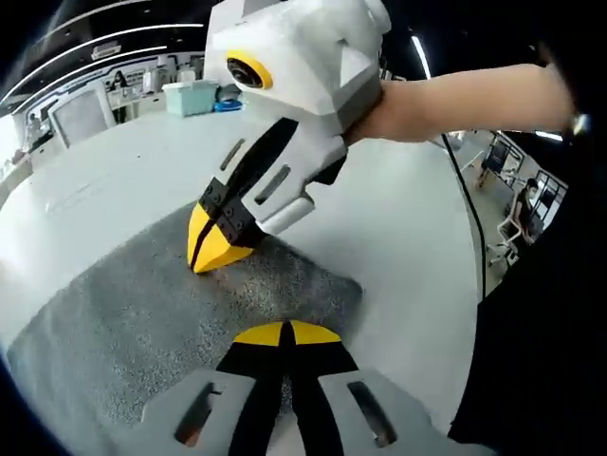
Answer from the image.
* **the spot at [278, 266] range from camera:** 16.1 cm
* **the spot at [154, 146] camera depth:** 33.1 cm
* **the spot at [308, 327] distance from viewpoint:** 10.1 cm
